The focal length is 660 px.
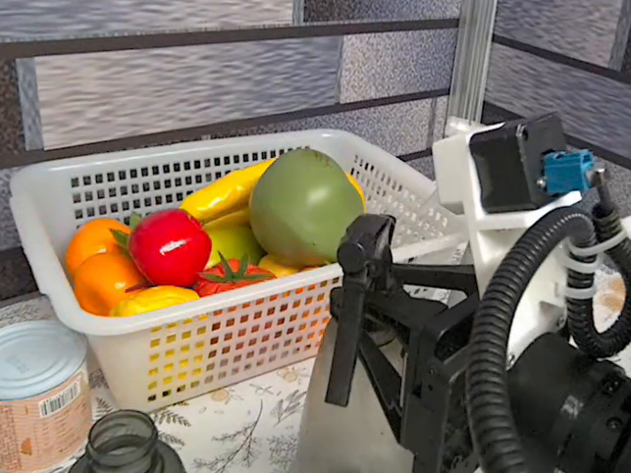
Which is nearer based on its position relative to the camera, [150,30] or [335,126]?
[150,30]

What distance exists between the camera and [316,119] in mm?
820

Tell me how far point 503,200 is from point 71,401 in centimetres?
33.3

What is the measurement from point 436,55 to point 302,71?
0.230 meters

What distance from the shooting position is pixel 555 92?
0.829 meters

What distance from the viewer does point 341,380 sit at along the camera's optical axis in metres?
0.332

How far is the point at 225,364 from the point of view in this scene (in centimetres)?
51.3

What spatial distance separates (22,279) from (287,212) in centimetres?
29.4

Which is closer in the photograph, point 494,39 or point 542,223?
point 542,223

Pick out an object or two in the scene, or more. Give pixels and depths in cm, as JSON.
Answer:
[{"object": "black spray nozzle", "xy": [363, 258], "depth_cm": 30.3}]

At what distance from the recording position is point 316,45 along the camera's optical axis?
2.552 ft

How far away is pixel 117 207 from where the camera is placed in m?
0.654

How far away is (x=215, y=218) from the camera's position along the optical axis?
2.029 ft

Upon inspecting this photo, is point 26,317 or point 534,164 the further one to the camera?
point 26,317

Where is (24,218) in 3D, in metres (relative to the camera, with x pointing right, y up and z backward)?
(-0.218, 0.015, -0.530)

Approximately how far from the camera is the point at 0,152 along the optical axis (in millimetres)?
613

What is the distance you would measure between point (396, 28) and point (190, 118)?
302 mm

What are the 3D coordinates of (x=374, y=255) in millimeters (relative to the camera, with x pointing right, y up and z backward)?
(29, -7, -305)
